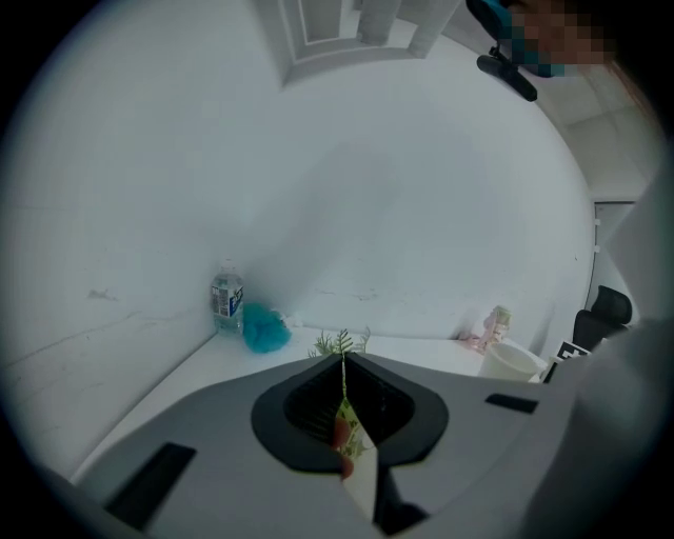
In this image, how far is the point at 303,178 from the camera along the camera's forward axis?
0.418m

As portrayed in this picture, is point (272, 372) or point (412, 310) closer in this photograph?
point (272, 372)

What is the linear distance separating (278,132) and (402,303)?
0.684m

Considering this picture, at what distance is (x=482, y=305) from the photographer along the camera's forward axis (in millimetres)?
514

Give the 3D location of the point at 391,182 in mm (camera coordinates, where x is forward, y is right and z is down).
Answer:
(428, 153, -267)

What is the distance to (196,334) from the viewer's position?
273 mm

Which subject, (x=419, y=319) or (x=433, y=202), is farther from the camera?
(x=419, y=319)

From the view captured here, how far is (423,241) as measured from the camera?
0.461 metres

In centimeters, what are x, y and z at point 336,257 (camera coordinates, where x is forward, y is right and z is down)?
(46.1, -1.0, -4.2)

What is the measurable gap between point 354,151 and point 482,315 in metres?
0.786

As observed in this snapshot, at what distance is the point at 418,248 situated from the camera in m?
0.465

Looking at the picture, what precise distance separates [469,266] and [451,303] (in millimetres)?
150

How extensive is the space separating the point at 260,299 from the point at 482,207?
2.776 feet

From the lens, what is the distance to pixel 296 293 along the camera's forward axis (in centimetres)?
47.6

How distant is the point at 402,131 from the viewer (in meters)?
0.397

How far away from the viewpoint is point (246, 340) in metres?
0.338

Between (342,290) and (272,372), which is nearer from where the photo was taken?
(272,372)

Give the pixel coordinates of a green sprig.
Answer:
(344, 395)
